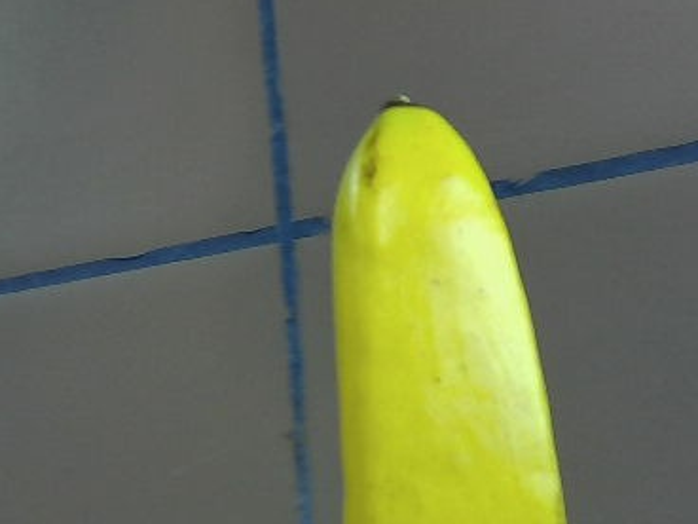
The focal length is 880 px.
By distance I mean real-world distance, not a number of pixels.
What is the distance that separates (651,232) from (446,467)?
1.055ft

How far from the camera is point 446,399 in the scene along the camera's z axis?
0.118 m

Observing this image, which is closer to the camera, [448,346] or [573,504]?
[448,346]

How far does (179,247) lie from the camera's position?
0.505 metres

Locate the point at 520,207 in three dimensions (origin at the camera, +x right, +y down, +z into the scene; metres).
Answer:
(0.085, -0.027, 0.434)

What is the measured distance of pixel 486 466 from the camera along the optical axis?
116 mm

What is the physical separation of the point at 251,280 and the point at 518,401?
372 millimetres

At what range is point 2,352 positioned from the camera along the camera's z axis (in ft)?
1.761

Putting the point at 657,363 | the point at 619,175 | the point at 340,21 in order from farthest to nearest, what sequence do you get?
the point at 340,21
the point at 619,175
the point at 657,363

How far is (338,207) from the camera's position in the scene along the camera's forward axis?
0.140 m

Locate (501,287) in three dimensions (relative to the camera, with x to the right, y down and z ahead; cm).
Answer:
(2.2, 0.4, 12.6)

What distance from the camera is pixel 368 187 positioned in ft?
0.440

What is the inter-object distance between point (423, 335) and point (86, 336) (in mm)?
428

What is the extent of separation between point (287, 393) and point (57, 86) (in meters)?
0.257

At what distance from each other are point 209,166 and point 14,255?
142 mm

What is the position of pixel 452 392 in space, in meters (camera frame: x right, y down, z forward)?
(0.014, 0.018, 0.119)

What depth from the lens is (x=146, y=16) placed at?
550mm

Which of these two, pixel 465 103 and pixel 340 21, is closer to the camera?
pixel 465 103

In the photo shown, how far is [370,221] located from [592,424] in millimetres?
300

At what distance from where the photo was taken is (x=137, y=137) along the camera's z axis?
0.533 meters

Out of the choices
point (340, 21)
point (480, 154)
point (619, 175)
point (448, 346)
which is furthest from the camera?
point (340, 21)

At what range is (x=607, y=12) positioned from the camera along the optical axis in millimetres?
439

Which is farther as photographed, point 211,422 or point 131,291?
point 131,291
